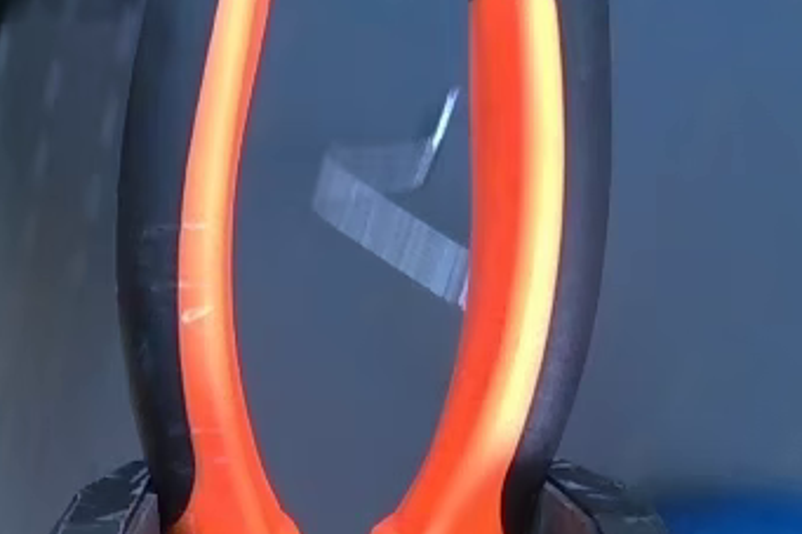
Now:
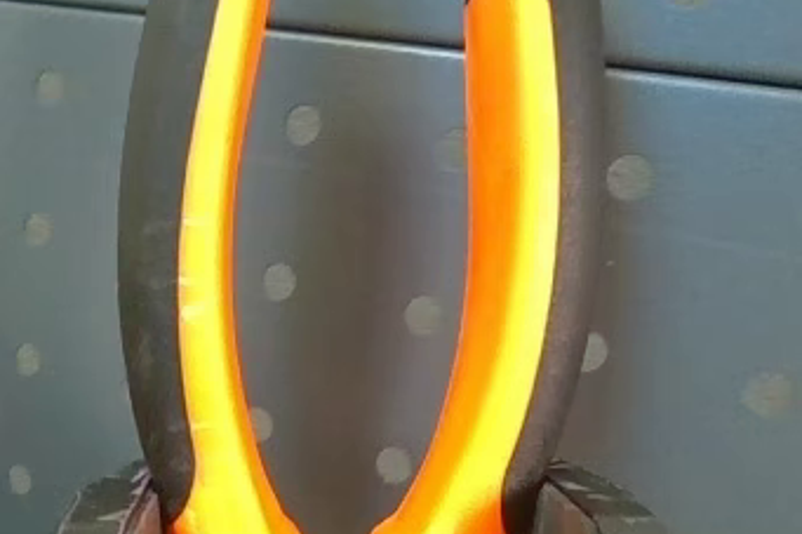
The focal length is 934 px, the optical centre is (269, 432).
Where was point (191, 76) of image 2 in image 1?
moved
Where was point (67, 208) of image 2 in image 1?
out of view
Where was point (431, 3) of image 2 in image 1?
out of view
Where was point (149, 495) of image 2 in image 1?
on the gripper
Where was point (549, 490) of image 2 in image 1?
on the gripper
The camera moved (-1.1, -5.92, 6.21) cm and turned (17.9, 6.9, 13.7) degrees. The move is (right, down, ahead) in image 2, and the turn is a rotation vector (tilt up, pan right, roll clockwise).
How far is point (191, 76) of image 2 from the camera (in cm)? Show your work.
Match in image 1: it moved, so can't triangulate
Depth ≈ 11.0 cm
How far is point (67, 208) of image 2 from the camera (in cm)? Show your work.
Match in image 1: out of view, so can't triangulate
Depth ≈ 17.0 cm
